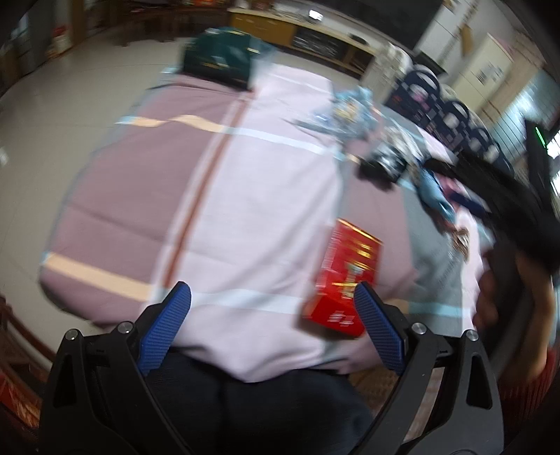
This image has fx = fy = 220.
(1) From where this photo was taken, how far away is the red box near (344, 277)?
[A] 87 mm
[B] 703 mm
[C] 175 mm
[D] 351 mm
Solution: C
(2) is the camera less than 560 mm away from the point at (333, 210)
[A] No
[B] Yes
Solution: B
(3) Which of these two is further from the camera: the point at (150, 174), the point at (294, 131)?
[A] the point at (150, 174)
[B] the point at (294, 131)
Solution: B
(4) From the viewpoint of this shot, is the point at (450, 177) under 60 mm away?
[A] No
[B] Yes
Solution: A
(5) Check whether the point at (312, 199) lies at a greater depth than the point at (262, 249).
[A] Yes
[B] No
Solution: A
